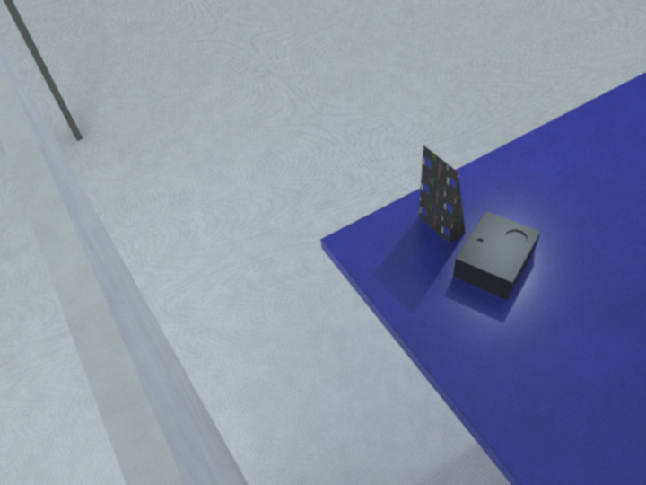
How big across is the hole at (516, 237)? 1.4 inches
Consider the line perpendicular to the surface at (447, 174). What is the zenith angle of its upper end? 90°
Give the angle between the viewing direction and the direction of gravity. 40°
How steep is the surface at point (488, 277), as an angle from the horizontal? 89°
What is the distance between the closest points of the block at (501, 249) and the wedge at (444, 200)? 0.8 inches
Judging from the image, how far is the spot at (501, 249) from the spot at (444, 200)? 4.5 inches
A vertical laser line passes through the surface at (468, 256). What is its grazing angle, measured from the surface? 90°
